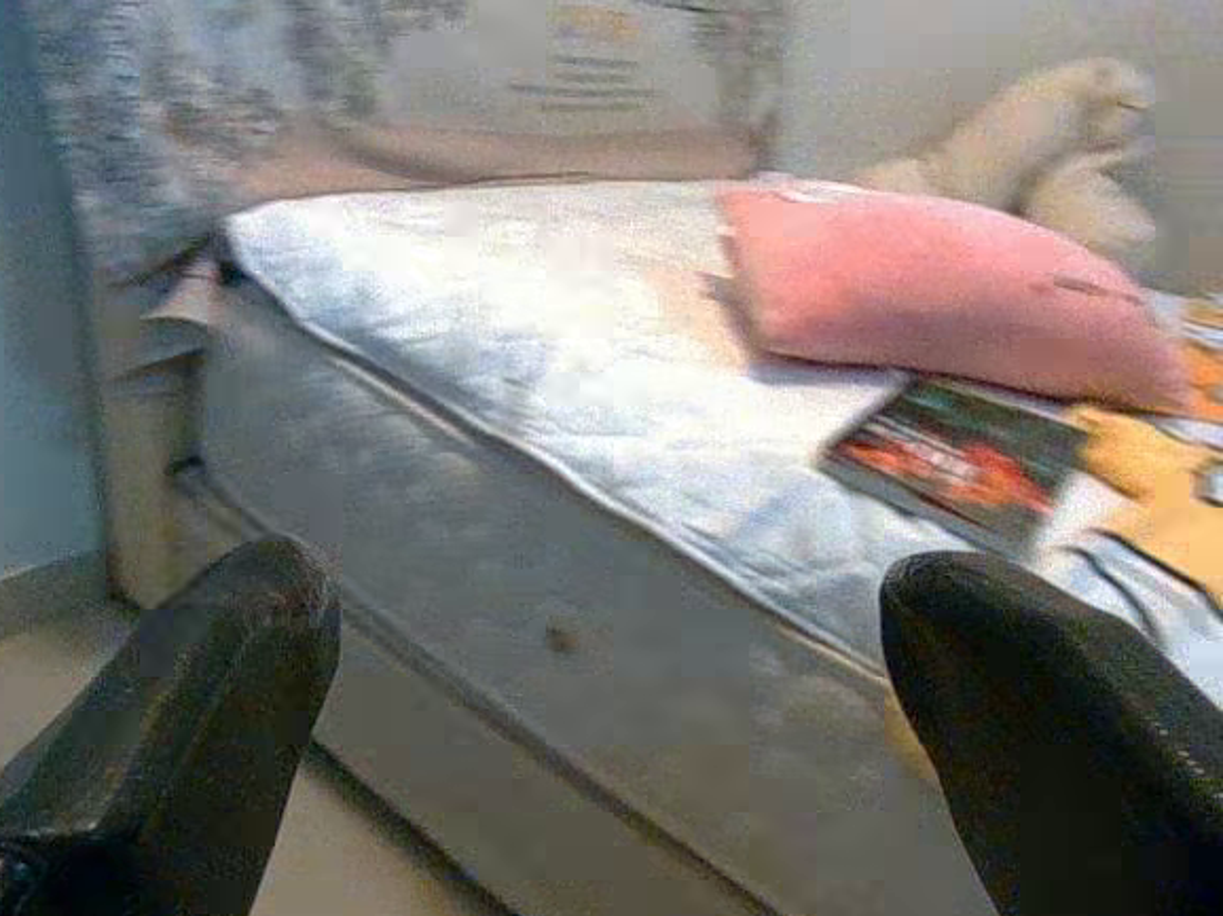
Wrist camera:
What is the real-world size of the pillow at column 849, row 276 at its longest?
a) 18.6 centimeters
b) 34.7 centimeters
b

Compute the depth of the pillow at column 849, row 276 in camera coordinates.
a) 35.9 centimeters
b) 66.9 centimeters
b

